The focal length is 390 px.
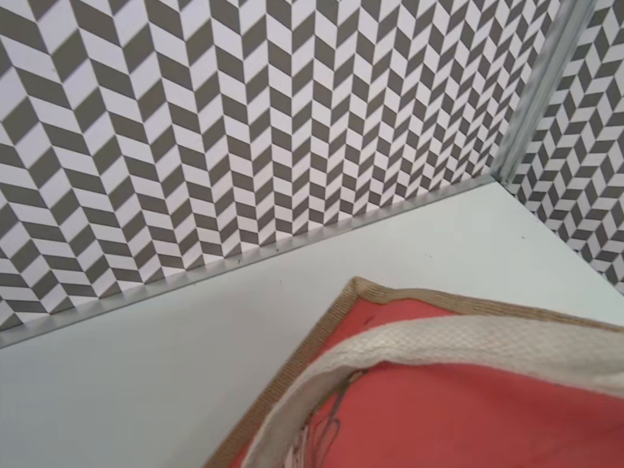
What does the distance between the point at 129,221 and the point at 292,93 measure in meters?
0.21

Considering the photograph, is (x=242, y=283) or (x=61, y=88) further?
(x=242, y=283)

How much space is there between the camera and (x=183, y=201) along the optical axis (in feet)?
1.48

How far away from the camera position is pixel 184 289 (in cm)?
50.0

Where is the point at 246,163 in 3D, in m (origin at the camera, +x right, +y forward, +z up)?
(-0.071, 0.460, 0.070)

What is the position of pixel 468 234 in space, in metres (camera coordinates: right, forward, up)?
(0.247, 0.611, -0.005)

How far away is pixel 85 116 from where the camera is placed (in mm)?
351

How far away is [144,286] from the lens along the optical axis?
0.48 m

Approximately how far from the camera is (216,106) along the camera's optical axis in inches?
15.84

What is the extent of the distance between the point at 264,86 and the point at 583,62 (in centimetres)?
46.5

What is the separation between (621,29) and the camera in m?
0.52

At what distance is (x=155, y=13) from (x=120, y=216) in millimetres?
184

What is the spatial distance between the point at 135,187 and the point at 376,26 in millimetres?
293

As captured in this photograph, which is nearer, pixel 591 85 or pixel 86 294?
pixel 86 294

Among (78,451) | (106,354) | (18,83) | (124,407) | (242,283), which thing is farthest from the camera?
(242,283)

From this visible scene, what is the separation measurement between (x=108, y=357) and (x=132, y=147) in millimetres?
212

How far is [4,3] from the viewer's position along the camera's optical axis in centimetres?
28.8

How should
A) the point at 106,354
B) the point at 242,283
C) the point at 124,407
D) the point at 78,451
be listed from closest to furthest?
1. the point at 78,451
2. the point at 124,407
3. the point at 106,354
4. the point at 242,283

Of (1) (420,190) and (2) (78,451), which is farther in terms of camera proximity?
(1) (420,190)

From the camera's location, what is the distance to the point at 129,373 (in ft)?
1.36

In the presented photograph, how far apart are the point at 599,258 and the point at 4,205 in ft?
2.54

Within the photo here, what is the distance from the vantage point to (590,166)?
59.6 centimetres

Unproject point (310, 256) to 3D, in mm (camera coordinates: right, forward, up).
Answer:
(1, 556, -34)
